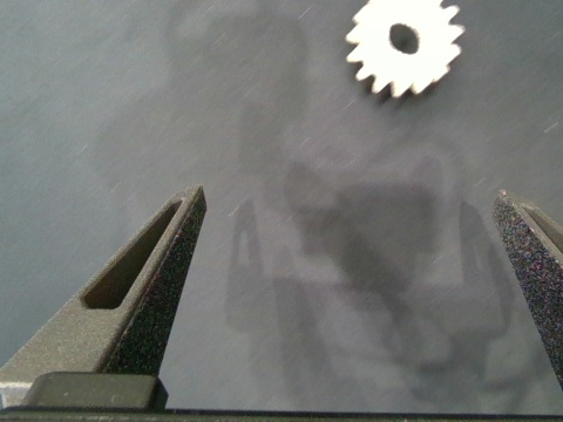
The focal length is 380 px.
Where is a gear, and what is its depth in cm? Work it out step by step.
Position in the image: (405, 34)
Edge pixels: (354, 48), (460, 48)
Size in the image = 460 - 354 = 106 px
Physical size ~ 4.2 cm
Depth = focal length * physical size / size in the image = 380 * 4.2 / 106 = 15.1 cm
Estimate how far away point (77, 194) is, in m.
0.19
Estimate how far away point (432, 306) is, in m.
0.18
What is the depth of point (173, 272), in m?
0.10
